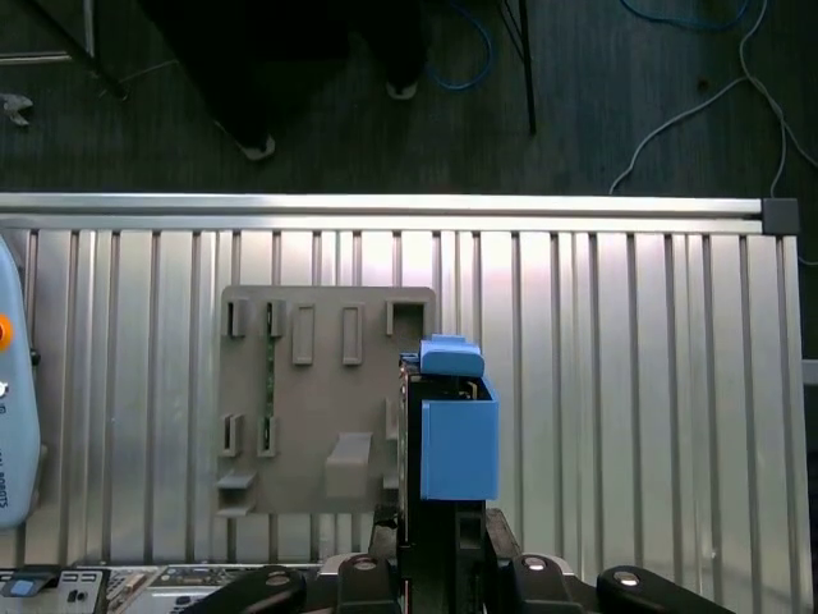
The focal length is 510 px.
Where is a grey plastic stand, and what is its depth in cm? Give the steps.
Pixel: (308, 374)
Edges: (325, 512), (328, 288)
Span in pixels = √((328 - 325)² + (512 - 288)²) = 224 px
Real span ≈ 21.3 cm
Distance from the camera = focal length · real span / span in pixels = 510 · 21.3 / 224 = 48.5 cm
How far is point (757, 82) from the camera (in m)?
1.388
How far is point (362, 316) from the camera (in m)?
0.484
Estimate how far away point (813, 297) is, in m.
1.328
